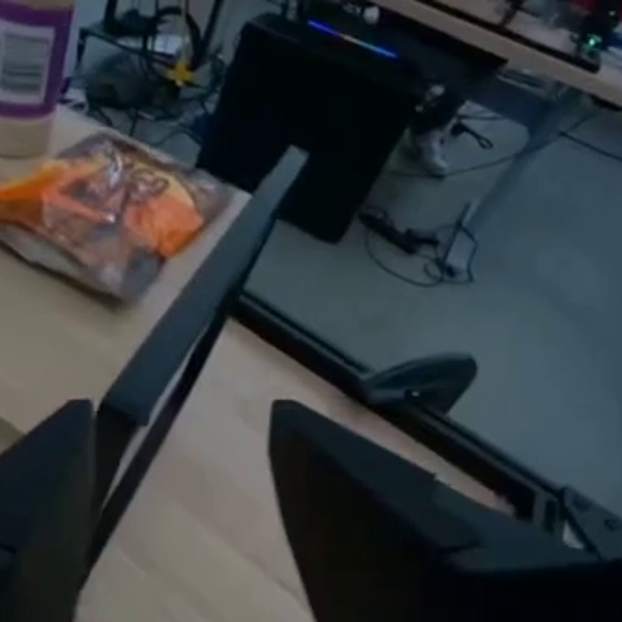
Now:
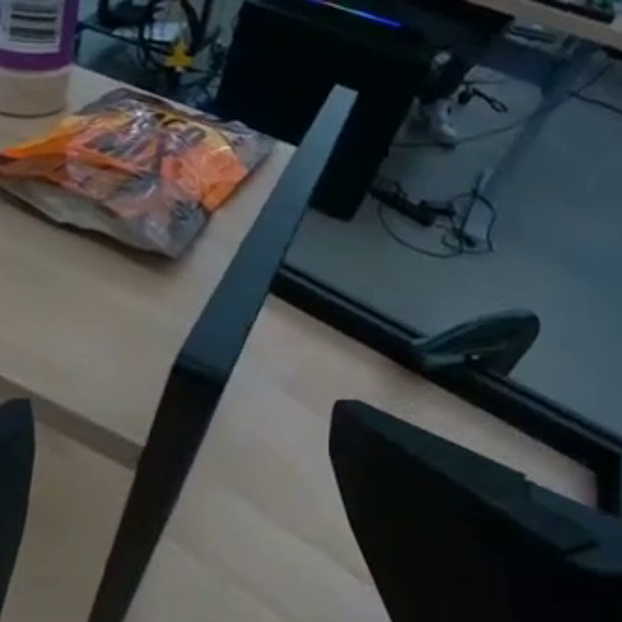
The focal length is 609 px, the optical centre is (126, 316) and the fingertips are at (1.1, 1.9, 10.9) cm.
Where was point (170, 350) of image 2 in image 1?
[105, 385]
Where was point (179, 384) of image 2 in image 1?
[104, 419]
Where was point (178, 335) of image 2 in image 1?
[114, 372]
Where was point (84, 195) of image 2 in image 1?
[53, 241]
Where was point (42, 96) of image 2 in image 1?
[26, 140]
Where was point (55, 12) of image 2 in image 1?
[41, 68]
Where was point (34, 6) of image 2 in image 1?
[23, 64]
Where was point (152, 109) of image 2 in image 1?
[124, 157]
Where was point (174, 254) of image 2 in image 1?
[126, 297]
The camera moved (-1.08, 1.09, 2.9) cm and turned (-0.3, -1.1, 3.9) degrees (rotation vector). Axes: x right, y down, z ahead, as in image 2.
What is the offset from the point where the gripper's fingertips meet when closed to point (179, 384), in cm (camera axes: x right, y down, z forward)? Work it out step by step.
Same point in image 1: (104, 419)
Lens distortion: small
With the camera's turn undone = (104, 419) rotated by (0.3, 1.1, -3.9) degrees = (123, 417)
Parallax in x = 123 − 179 = -56 px
Pixels from centre = 123 − 126 = -3 px
Depth = (focal length × move right − pixels from centre × move ahead) ÷ parallax = (609 × (-1.08) − (-3) × 2.9) ÷ (-56) = (-657.72 − (-8.7)) ÷ (-56) = -649.02 ÷ (-56) = 11.6 cm
Right of the camera = (x − centre x) × depth ÷ focal length = (179 − 126) × 11.6 ÷ 609 = 1.0 cm
Down from the camera = (y − centre y) × depth ÷ focal length = (384 − 316) × 11.6 ÷ 609 = 1.3 cm
Offset = (right, down, depth) − fingertips = (1.0, 1.3, 11.6) − (1.1, 1.9, 10.9) = (-0.1, -0.6, 0.7) cm
Would the fingertips close on that exact spot? maybe
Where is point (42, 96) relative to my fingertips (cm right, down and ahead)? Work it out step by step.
Same point in image 1: (26, 140)
Lens distortion: small
With the camera's turn undone = (26, 140) rotated by (0.3, 1.1, -3.9) degrees = (26, 144)
Parallax in y = 144 − 96 = 48 px
Pixels from centre = 144 − 316 = -172 px
Depth = (focal length × move down − pixels from centre × move ahead) ÷ parallax = (609 × 1.09 − (-172) × 2.9) ÷ 48 = (663.81 − (-498.8)) ÷ 48 = 1162.61 ÷ 48 = 24.2 cm
Right of the camera = (x − centre x) × depth ÷ focal length = (42 − 126) × 24.2 ÷ 609 = -3.3 cm
Down from the camera = (y − centre y) × depth ÷ focal length = (96 − 316) × 24.2 ÷ 609 = -8.7 cm
Offset = (right, down, depth) − fingertips = (-3.3, -8.7, 24.2) − (1.1, 1.9, 10.9) = (-4.4, -10.6, 13.3) cm
Would the fingertips close on that exact spot? no
